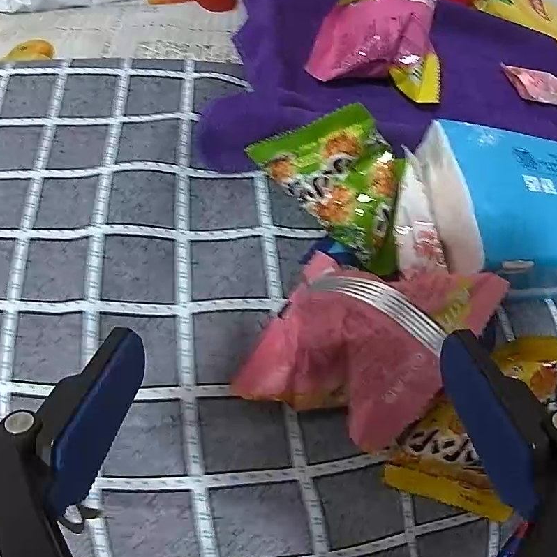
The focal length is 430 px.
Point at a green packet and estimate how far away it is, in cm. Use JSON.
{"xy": [335, 181], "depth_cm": 20.2}
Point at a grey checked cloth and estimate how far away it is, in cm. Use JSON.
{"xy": [21, 223], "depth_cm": 18.9}
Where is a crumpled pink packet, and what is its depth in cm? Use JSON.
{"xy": [342, 363], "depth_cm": 14.8}
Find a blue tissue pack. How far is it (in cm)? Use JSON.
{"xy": [544, 202], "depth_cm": 18.8}
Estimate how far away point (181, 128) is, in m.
0.240
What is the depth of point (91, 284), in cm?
18.1
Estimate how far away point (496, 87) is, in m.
0.342
